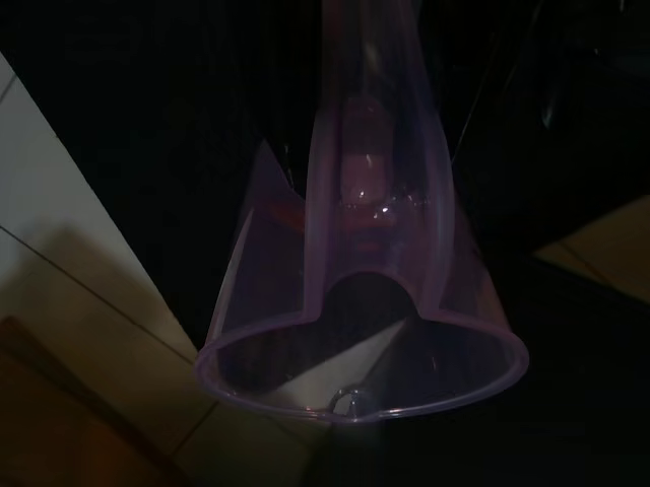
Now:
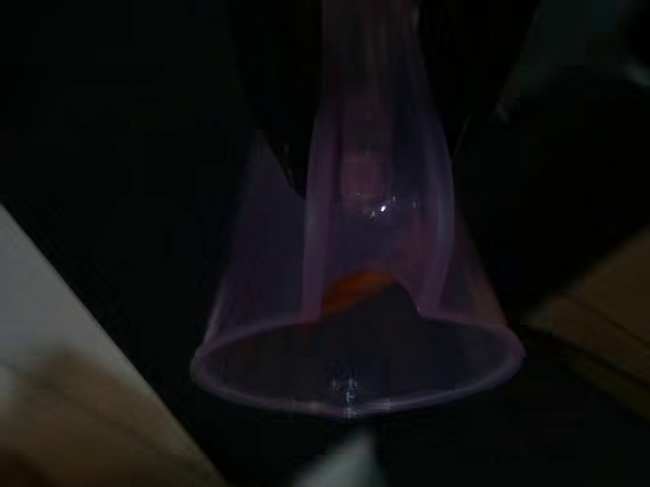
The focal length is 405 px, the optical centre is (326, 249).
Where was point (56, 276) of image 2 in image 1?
[66, 156]
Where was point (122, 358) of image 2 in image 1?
[123, 246]
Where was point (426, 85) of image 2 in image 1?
on the gripper
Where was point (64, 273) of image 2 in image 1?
[74, 154]
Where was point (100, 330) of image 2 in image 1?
[104, 215]
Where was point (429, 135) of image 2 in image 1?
on the gripper
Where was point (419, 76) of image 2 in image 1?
on the gripper
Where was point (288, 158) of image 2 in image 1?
on the gripper
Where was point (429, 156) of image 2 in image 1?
on the gripper
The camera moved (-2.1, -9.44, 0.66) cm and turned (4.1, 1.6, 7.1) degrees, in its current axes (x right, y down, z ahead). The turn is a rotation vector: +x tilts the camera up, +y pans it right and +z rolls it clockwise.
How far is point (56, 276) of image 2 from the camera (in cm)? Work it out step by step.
Match in image 1: (66, 156)
Lens distortion: small
Corrected for the turn = (66, 156) rotated by (-4.1, -1.6, -7.1) degrees = (45, 218)
Parallax in y = 218 - 276 = -58 px
Pixels from centre = 218 - 249 = -31 px
Depth = (focal length · move down - pixels from centre · move ahead) / parallax = (405 · (-9.44) - (-31) · 0.66) / (-58) = (-3823.2 - (-20.46)) / (-58) = -3802.74 / (-58) = 65.6 cm
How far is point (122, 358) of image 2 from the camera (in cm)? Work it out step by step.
Match in image 1: (123, 246)
Lens distortion: small
Corrected for the turn = (123, 246) rotated by (-4.1, -1.6, -7.1) degrees = (111, 301)
Parallax in y = 301 - 358 = -57 px
Pixels from centre = 301 - 249 = 52 px
Depth = (focal length · move down - pixels from centre · move ahead) / parallax = (405 · (-9.44) - 52 · 0.66) / (-57) = (-3823.2 - 34.32) / (-57) = -3857.52 / (-57) = 67.7 cm
